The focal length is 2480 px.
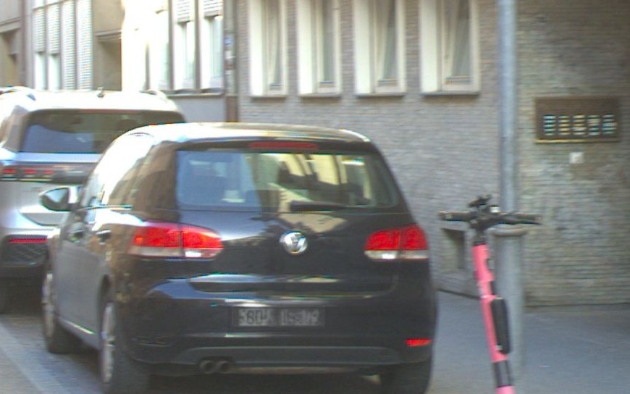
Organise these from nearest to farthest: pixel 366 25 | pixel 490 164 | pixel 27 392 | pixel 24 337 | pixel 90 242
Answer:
pixel 27 392 → pixel 90 242 → pixel 24 337 → pixel 490 164 → pixel 366 25

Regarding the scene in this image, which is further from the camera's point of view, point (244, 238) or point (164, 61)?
point (164, 61)

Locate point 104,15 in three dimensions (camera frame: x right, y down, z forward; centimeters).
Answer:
(-306, -263, 3616)

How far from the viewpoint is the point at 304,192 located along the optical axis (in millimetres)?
12727

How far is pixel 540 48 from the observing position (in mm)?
17754

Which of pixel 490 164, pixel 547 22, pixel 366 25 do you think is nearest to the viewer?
pixel 547 22

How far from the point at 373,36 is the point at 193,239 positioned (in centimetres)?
921

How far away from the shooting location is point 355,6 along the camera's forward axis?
23207mm

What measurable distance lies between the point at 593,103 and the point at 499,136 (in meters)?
1.13

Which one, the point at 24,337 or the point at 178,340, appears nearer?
the point at 178,340

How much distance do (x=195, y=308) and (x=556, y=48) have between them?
19.6ft

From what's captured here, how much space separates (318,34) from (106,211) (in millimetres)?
8518

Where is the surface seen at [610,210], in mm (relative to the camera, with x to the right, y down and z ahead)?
(2128, 96, 17838)

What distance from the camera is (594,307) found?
17.8 meters

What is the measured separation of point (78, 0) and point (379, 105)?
17864mm

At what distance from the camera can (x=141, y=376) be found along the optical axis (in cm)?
1285

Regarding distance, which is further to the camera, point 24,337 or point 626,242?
point 626,242

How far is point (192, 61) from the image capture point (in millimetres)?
30226

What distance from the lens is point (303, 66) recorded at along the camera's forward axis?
77.7 ft

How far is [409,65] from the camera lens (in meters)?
21.5

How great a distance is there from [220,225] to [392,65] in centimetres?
906

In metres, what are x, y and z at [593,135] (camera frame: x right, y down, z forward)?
(2.00, -0.43, 17.78)

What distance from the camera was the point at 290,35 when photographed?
2490 cm
